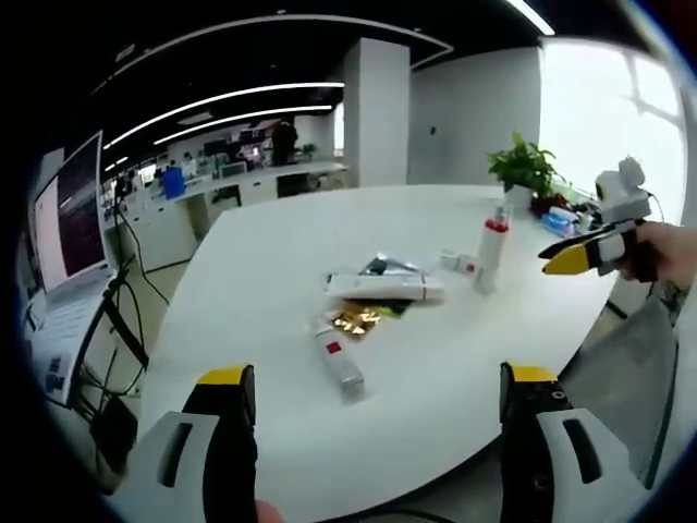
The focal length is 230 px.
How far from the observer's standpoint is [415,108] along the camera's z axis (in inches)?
115.80

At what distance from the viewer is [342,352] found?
0.248m

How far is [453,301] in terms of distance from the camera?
0.371m

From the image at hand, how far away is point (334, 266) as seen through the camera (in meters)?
0.473

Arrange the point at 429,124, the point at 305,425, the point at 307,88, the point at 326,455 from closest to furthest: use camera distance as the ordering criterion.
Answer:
the point at 326,455, the point at 305,425, the point at 429,124, the point at 307,88

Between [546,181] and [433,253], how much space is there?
795 millimetres

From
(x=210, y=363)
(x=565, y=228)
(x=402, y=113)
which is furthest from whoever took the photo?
(x=402, y=113)

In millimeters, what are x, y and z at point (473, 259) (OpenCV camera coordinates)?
(207, -17, 432)

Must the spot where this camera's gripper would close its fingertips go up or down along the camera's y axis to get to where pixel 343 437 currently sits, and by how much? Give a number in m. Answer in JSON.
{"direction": "down", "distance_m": 0.117}

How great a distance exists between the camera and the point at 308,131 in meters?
4.778

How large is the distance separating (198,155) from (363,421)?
20.886 ft

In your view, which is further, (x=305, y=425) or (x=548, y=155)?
(x=548, y=155)

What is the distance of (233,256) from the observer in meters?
0.516

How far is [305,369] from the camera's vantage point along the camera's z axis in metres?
0.256

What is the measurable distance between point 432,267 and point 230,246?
1.784ft

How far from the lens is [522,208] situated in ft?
3.009

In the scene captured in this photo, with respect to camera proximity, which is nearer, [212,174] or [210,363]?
[210,363]

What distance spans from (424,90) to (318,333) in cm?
374.9

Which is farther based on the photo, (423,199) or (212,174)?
(212,174)

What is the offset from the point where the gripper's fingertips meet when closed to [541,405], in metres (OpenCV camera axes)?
(0.067, 0.001, -0.068)

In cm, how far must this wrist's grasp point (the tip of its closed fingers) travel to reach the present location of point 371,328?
20.1

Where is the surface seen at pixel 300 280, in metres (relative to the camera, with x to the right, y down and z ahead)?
(-0.135, 0.023, 0.428)

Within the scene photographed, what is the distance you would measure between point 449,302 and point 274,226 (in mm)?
585

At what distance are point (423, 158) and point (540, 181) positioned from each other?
2.739m

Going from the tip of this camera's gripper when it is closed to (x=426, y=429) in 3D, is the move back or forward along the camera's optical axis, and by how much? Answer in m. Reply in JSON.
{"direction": "forward", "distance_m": 0.064}

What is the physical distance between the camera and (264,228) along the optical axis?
68.3 centimetres

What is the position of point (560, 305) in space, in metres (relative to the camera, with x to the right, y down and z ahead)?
(0.378, 0.074, 0.339)
